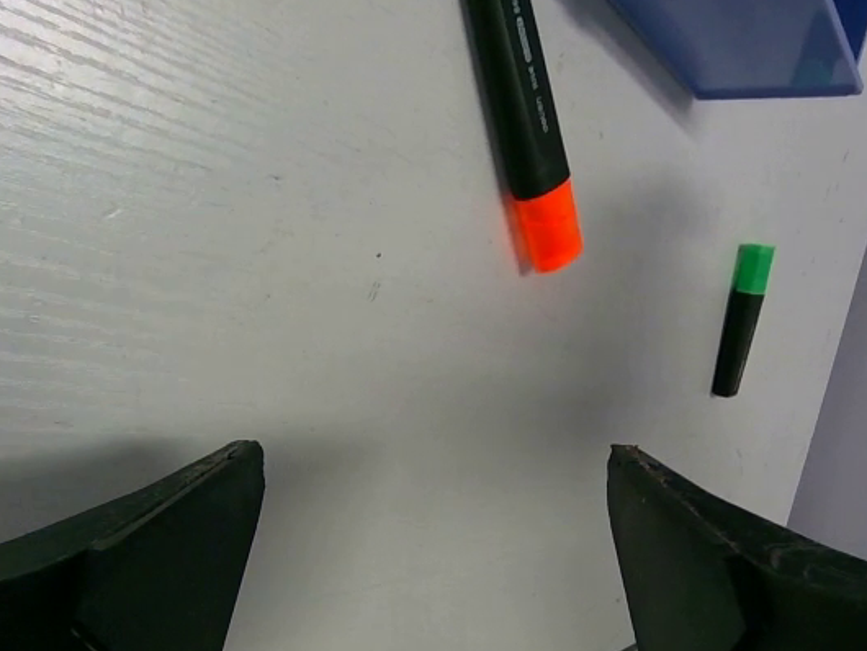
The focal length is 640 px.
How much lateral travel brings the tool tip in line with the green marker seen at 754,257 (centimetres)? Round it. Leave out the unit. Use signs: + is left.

-20

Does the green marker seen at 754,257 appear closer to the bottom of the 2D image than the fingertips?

No

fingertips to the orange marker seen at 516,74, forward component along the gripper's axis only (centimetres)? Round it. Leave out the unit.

14

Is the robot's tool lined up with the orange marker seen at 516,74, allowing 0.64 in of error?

No

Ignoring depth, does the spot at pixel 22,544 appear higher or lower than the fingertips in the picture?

Lower

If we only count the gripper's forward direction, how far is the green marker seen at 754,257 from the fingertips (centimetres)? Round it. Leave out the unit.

25

